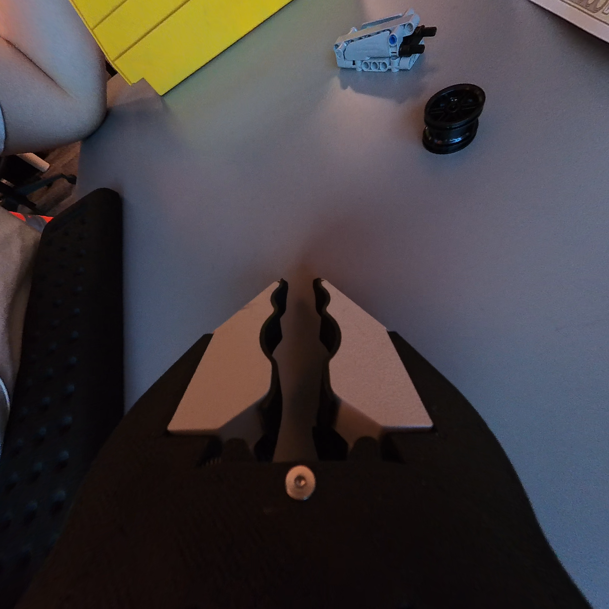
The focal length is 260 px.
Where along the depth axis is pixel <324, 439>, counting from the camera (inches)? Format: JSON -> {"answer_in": 5.1}
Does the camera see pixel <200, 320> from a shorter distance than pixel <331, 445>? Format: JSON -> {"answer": false}
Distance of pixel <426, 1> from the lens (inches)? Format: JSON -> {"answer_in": 8.3}
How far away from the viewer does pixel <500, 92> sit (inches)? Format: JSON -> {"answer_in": 6.3}
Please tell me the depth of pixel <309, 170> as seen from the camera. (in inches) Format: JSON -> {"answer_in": 7.7}
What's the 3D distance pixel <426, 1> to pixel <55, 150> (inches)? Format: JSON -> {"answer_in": 131.3}
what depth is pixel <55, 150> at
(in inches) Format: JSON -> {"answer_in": 90.5}
